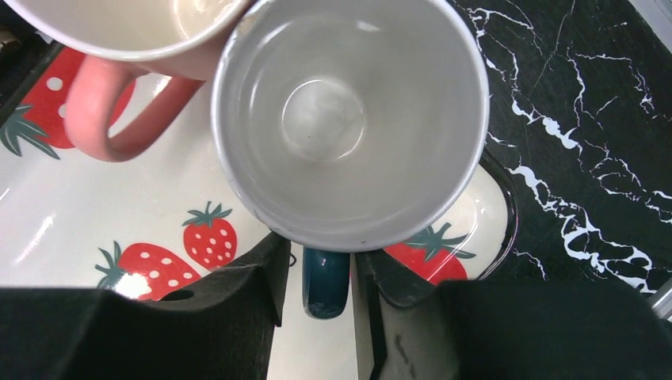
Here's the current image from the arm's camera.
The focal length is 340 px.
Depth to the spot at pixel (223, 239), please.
Approximately 21.0 cm.
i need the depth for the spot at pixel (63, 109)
Approximately 18.6 cm.
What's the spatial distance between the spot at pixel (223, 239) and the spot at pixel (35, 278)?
Approximately 11.4 cm.
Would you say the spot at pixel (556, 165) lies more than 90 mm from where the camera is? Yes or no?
Yes.
